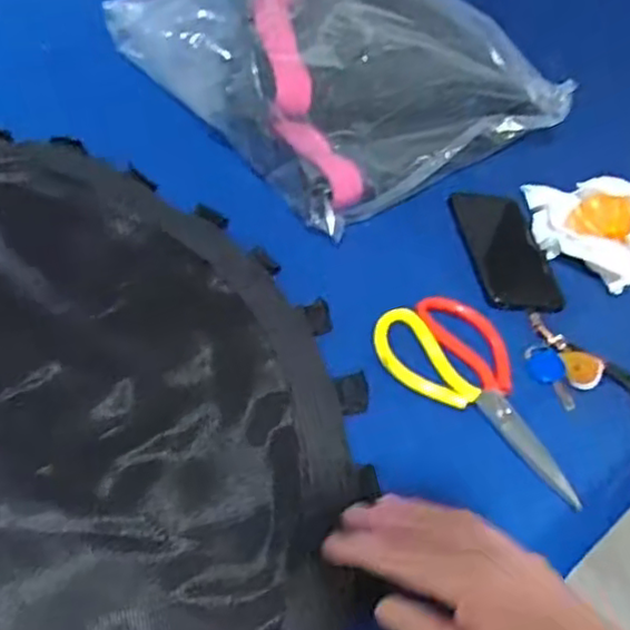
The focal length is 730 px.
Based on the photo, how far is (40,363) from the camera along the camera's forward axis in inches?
20.94

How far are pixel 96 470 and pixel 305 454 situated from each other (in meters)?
0.146

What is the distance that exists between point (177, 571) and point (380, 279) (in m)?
0.327

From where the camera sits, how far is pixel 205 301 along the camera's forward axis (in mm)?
599

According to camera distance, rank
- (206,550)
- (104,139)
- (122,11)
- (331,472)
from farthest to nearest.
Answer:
(122,11)
(104,139)
(331,472)
(206,550)

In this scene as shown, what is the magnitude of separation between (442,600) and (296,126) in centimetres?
46.2

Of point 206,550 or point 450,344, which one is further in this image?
point 450,344

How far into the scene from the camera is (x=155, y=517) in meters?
0.470

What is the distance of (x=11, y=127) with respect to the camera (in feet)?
2.322

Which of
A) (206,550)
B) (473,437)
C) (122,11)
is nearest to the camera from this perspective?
(206,550)

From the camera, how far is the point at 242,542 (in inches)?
17.91

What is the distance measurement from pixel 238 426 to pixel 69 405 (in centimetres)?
12.3

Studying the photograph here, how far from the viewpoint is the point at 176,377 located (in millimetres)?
548

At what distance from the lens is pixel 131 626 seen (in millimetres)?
414

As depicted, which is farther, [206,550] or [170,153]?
[170,153]

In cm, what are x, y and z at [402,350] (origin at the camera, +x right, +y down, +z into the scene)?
(7.3, 3.0, 61.0)

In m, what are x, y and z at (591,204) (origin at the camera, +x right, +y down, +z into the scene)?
(0.277, -0.110, 0.739)

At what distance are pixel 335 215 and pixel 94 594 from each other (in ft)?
1.288

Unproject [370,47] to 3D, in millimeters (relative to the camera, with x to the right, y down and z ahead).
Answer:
(56, -272, 758)

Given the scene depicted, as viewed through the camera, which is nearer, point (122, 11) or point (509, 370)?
point (509, 370)

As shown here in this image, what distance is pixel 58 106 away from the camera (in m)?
0.753

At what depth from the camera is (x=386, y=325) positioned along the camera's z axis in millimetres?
618

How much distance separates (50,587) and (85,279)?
0.830ft
